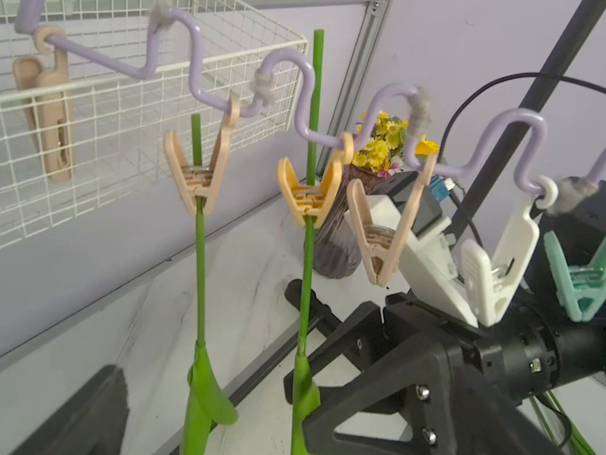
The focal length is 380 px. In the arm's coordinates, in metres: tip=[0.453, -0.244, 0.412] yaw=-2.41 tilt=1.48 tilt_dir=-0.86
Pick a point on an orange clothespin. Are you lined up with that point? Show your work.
Orange clothespin: pixel (382, 243)
Spot straight below the gripper: below the picture
Error right in the picture ≈ 0.063 m
Error up in the picture ≈ 0.110 m
Picture right, in the arm's axes = (cos(yaw), sin(yaw)) = (cos(-2.41), sin(-2.41)) = (-0.744, -0.668)
Picture up, in the arm's axes = (-sin(yaw), cos(yaw)) = (0.668, -0.744)
Move = error right * picture right + error up * picture up = 0.063 * (-0.744, -0.668) + 0.110 * (0.668, -0.744) = (0.027, -0.124) m
Goal = tip + move = (0.453, -0.244) + (0.027, -0.124) = (0.480, -0.368) m
Length of the move = sqrt(0.027^2 + (-0.124)^2) = 0.127 m
Lined up (within 0.02 m)? 0.127 >= 0.02, so no
